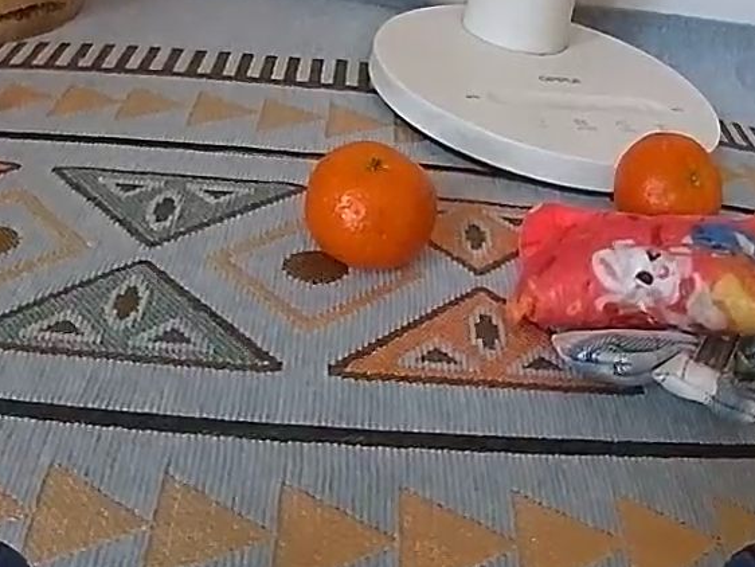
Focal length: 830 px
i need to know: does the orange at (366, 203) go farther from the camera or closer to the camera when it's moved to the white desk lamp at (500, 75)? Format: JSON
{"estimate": "farther"}
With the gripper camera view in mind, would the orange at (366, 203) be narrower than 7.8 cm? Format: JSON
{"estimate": true}
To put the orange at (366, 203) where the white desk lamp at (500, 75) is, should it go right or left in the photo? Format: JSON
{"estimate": "right"}
